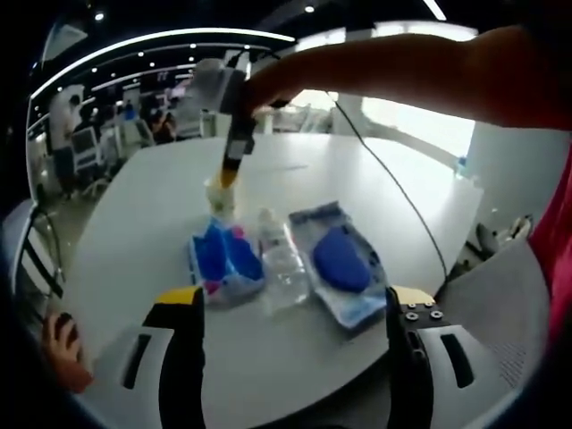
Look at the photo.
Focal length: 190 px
What's the length of the vector from the surface at <338, 161> to the surface at <421, 271>? Reply in plain English.
From the surface at <338, 161> to the surface at <421, 271> it is 23.8 in.
Could you figure out which of the surface at <143, 262> and the surface at <266, 162> is farther away? Reply in plain English.
Between the surface at <143, 262> and the surface at <266, 162>, the more distant from the lens is the surface at <266, 162>.
Report the point-to-point distance between the surface at <160, 148> and the surface at <143, 262>. Reply in plain English.
Going straight from the surface at <160, 148> to the surface at <143, 262> covers 31.8 in.
Depth of the surface at <185, 231> from the viewer? Reply in plain English.
The surface at <185, 231> is at a depth of 12.7 in.
camera to the surface at <160, 148> distance pls
Reply in plain English.
In this image, the depth of the surface at <160, 148> is roughly 30.6 in.
Looking at this photo, would you say the surface at <338, 161> is nearer to the camera than the surface at <421, 271>?
no
